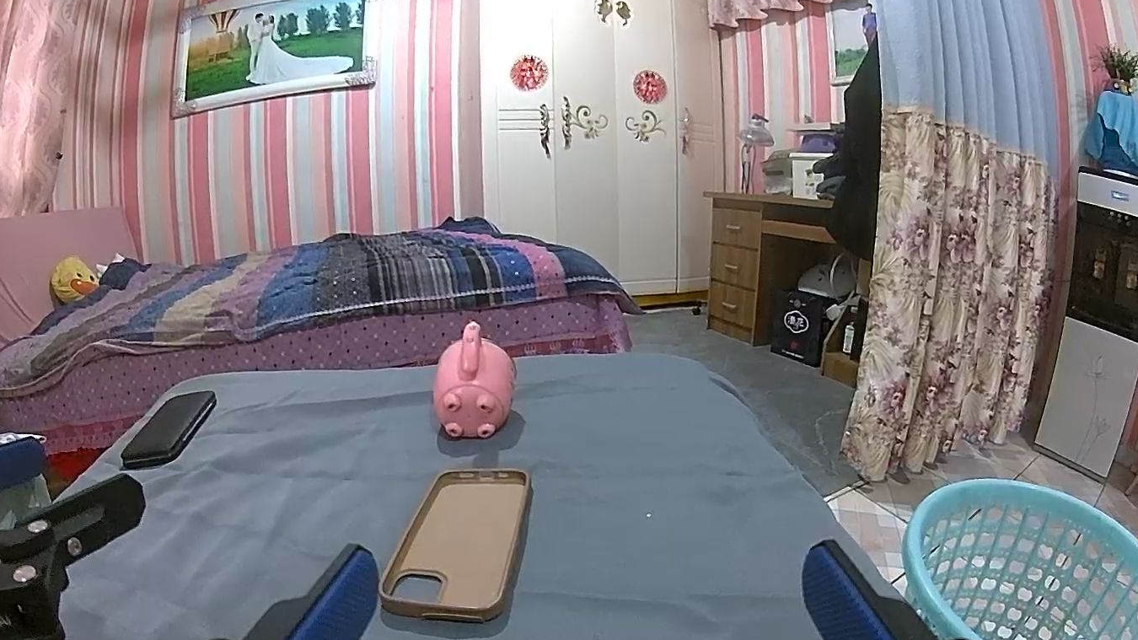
Input: how wide would u say the pink piggy bank is
a. 0.072 metres b. 0.523 metres c. 0.271 metres d. 0.140 metres
Output: a
